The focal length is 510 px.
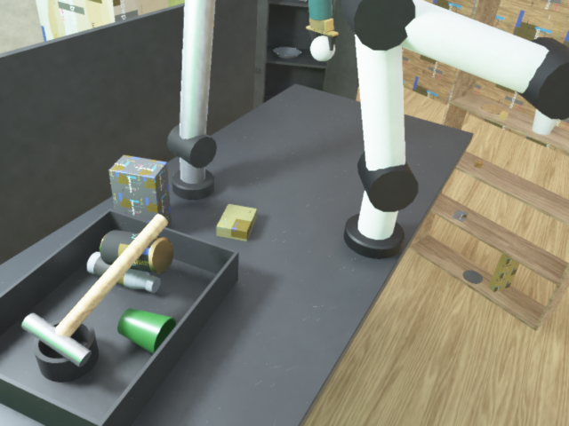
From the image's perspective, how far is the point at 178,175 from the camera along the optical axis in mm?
1250

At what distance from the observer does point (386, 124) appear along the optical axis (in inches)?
36.83

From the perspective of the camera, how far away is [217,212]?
119.4 centimetres

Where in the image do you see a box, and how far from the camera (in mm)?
(236, 222), 1123 mm

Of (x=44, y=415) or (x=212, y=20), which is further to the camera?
(x=212, y=20)

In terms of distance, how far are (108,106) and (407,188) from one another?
837 mm

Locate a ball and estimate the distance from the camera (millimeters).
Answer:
(322, 49), 1363 millimeters

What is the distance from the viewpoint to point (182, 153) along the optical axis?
3.816ft

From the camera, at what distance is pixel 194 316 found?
2.798 feet

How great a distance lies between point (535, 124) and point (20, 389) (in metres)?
1.826

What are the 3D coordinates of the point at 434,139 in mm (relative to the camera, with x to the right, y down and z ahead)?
(473, -232, 1595)

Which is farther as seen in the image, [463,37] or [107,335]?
[107,335]

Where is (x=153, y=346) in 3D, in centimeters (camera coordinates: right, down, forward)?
(-21.0, 21.4, 81.0)

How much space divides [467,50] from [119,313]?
2.454 feet

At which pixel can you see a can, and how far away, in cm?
(147, 261), 87.0 cm

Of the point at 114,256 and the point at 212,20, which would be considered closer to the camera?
the point at 114,256

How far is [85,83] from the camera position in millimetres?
1268

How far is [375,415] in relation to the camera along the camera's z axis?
1.740m

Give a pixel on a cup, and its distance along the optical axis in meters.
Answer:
(145, 328), 0.818 meters

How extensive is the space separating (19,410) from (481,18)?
6.293ft

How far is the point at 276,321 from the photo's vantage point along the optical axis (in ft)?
3.054
